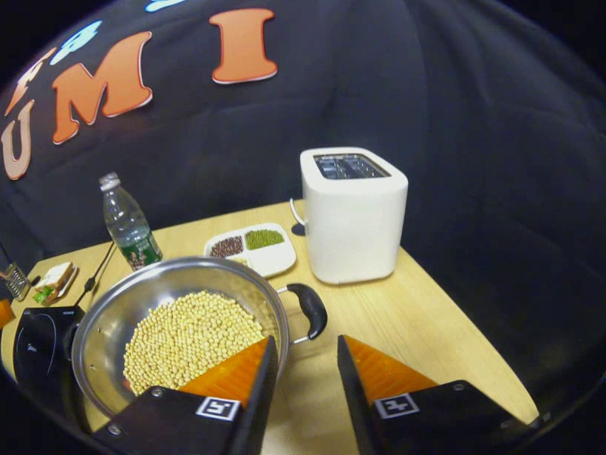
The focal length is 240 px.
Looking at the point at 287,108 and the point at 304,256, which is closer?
the point at 304,256

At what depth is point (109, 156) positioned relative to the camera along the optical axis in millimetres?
419

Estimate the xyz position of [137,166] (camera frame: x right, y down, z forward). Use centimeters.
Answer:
(-41.1, -17.8, 46.4)

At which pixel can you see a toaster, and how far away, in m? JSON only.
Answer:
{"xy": [356, 216], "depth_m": 0.249}

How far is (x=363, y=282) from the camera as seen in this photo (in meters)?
0.308

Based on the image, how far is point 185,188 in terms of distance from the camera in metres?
0.538

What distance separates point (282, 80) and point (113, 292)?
0.583 meters

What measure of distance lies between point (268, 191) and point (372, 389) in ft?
1.896

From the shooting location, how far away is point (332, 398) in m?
0.166

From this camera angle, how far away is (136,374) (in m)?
0.154

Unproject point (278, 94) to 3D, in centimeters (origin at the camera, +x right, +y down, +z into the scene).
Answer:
(-5.7, -36.4, 48.4)

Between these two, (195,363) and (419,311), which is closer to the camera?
(195,363)

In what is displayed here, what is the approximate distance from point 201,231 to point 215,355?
340mm

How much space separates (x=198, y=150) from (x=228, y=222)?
0.219m

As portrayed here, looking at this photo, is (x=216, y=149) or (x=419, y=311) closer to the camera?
(x=419, y=311)

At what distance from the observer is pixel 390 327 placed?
236 millimetres

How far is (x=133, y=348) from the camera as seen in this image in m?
0.184

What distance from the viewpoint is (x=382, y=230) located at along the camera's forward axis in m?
0.258
